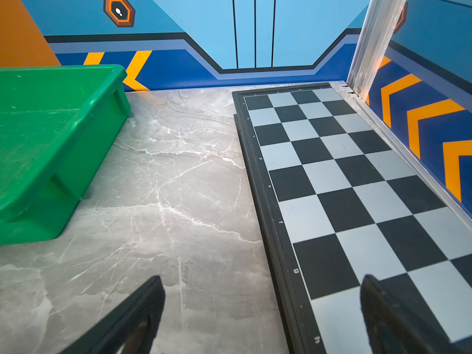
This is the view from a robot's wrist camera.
Operator: In a straight line, how far is the black-and-white chequered board seen at column 337, row 183 from the fingertips?
Robot: 122 mm.
Operator: How far would the fingers have to move in a straight line to touch the green tray seen at column 39, row 138?
Robot: 382 mm.
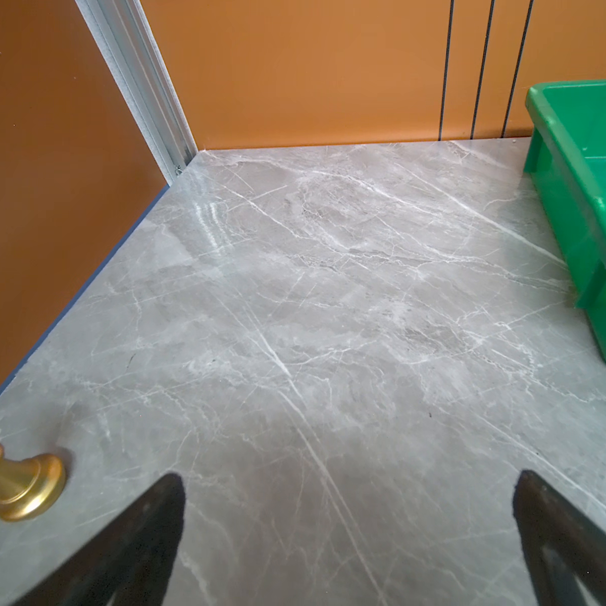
Operator: In a straight line, how far is the small brass knob seen at column 1, row 480 from the fingertips?
Robot: 170 mm.
